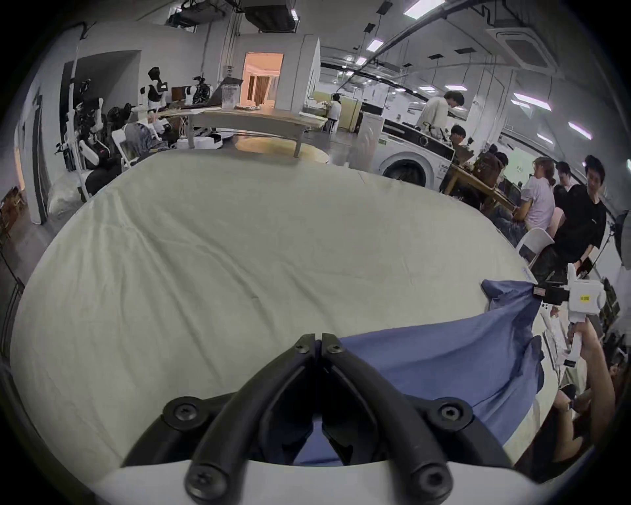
Operator: Tell me how far into the scene point (173, 377) sits, measured from the camera. Reply in plain English.
Robot: The distance between the camera and point (173, 377) comes out to 0.138 metres.
Operator: Between point (191, 135) and point (419, 308), what's closest to the camera? Reply in plain English.
Robot: For point (191, 135) versus point (419, 308), closer to the camera is point (419, 308).
Operator: Which is further into the scene, point (296, 93) or point (245, 193)? Reply in plain English.
Robot: Measured from the camera, the farther of point (296, 93) and point (245, 193) is point (296, 93).
